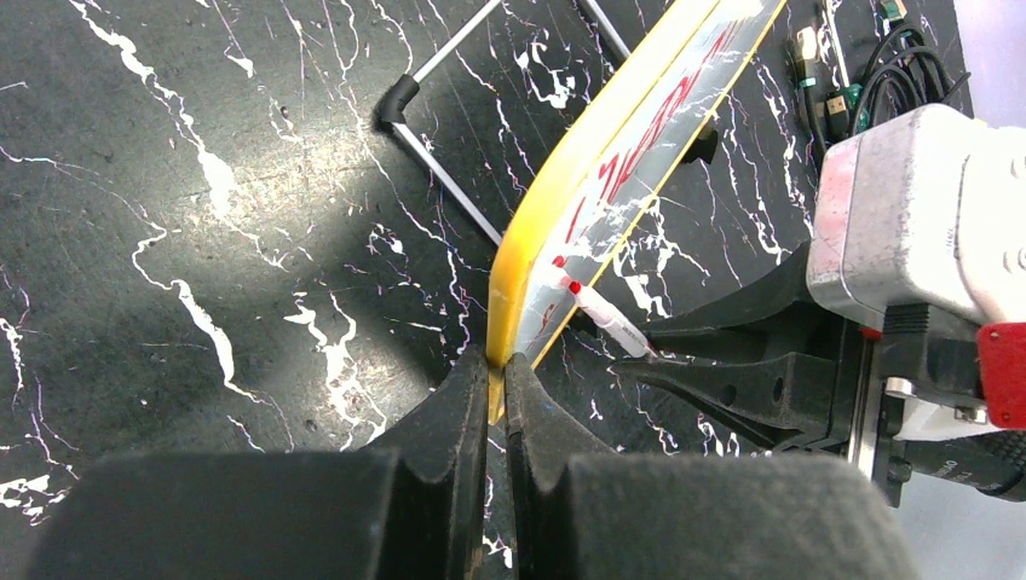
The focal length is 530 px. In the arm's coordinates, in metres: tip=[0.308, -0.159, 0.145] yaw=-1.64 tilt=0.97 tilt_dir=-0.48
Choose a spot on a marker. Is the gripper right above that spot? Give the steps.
Marker: pixel (628, 337)
Going straight down, the gripper lands at: (369, 326)
Gap right in the picture ≈ 0.091 m
Gap up in the picture ≈ -0.003 m
Picture right, in the arm's axes = (cos(yaw), sin(yaw)) = (cos(-1.64), sin(-1.64)) = (-0.069, -0.998)
Picture up, in the arm's axes = (-sin(yaw), cos(yaw)) = (0.998, -0.069)
Move = gap right × picture right + gap up × picture up = 0.091 × (-0.069, -0.998) + (-0.003) × (0.998, -0.069) = (-0.009, -0.091) m
New position = tip + move = (0.308, -0.159) + (-0.009, -0.091) = (0.299, -0.250) m
Distance to move = √((-0.009)² + (-0.091)²) = 0.091 m
Lined up (within 0.02 m)? 0.091 ≥ 0.02, so no
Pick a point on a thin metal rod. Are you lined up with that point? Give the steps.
Thin metal rod: pixel (404, 132)
Going straight down, the gripper lands at: (369, 326)
Gap right in the picture ≈ 0.015 m
Gap up in the picture ≈ 0.097 m
Picture right, in the arm's axes = (cos(yaw), sin(yaw)) = (cos(-1.64), sin(-1.64)) = (-0.069, -0.998)
Picture up, in the arm's axes = (-sin(yaw), cos(yaw)) = (0.998, -0.069)
Move = gap right × picture right + gap up × picture up = 0.015 × (-0.069, -0.998) + 0.097 × (0.998, -0.069) = (0.096, -0.022) m
New position = tip + move = (0.308, -0.159) + (0.096, -0.022) = (0.404, -0.181) m
Distance to move = √(0.096² + (-0.022)²) = 0.098 m
Lined up (within 0.02 m)? 0.098 ≥ 0.02, so no
